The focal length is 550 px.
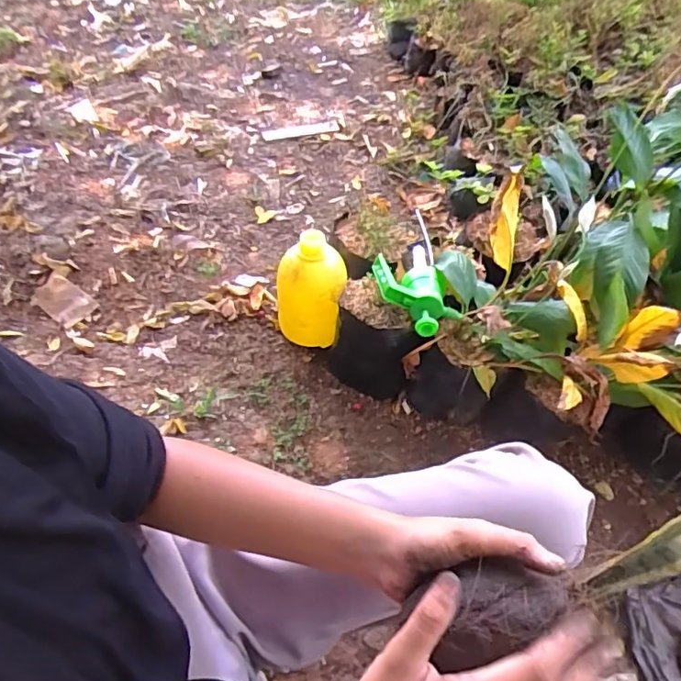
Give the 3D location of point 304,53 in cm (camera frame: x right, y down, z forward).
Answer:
(-12.2, -97.1, 183.2)

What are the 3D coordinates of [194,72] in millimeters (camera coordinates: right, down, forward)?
(-482, -885, 1788)

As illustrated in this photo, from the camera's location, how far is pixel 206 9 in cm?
210.3

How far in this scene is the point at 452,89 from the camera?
56.36 inches

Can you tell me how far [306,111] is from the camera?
5.263 feet

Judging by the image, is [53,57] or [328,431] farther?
[53,57]

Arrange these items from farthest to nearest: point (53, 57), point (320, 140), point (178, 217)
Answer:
1. point (53, 57)
2. point (320, 140)
3. point (178, 217)

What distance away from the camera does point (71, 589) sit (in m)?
0.266

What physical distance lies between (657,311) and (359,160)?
0.936 meters

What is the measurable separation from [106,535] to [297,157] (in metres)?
1.344

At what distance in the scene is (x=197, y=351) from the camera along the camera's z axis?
3.373 feet

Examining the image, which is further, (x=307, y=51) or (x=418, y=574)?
(x=307, y=51)

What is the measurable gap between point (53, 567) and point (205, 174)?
1.306 m

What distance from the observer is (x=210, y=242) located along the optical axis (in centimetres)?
124.6

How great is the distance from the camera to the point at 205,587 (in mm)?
480

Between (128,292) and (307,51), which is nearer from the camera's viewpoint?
(128,292)

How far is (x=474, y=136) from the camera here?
1362 millimetres

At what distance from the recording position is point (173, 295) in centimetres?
113.5

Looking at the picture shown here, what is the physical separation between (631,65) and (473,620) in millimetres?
1490

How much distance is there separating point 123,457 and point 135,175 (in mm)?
1184

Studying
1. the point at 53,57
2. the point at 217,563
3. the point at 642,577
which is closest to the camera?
the point at 642,577

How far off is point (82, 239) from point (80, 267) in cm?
8.2

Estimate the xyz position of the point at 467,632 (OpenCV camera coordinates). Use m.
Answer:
(0.072, 0.166, 0.312)
